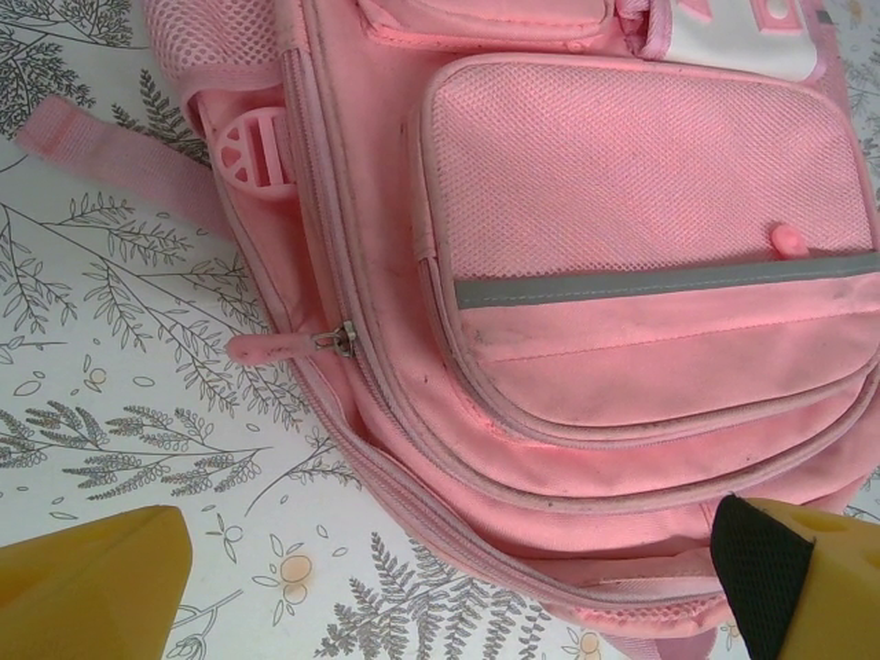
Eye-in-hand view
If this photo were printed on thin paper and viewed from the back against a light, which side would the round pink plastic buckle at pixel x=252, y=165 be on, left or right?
right
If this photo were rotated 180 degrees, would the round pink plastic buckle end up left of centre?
no
